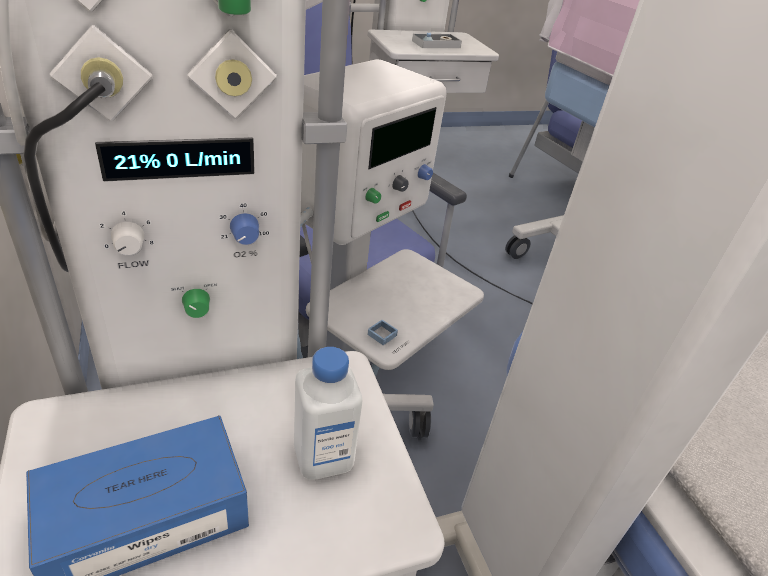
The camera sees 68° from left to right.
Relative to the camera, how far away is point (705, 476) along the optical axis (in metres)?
0.791

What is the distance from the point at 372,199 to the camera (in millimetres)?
1183

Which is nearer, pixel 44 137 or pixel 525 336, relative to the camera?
pixel 44 137

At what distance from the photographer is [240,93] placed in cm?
57.8

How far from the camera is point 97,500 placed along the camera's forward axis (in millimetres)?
572

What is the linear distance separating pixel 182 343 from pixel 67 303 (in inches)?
50.18

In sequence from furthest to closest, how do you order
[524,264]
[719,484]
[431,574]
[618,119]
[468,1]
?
[468,1] → [524,264] → [431,574] → [719,484] → [618,119]

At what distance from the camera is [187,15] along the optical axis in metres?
0.532

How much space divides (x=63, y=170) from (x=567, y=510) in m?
0.701

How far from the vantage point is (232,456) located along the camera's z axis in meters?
0.629

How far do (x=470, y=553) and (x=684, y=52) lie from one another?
1.285 meters

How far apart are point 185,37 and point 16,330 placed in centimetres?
101.2

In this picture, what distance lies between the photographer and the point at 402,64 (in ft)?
7.353

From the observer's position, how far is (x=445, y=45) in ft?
7.629

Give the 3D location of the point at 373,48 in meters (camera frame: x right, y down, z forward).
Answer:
(-0.046, -1.040, 2.468)

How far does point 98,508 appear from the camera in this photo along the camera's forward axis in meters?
0.565

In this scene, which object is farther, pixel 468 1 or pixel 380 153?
pixel 468 1

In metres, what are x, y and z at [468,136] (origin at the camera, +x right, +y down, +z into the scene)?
(0.598, -1.073, 4.024)

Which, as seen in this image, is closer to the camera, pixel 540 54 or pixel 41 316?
pixel 41 316

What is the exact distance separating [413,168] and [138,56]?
2.634ft

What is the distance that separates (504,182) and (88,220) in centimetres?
312.8

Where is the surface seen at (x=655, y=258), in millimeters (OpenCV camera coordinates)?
(255, -28, 535)

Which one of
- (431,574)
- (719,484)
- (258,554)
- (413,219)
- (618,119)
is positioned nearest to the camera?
(618,119)
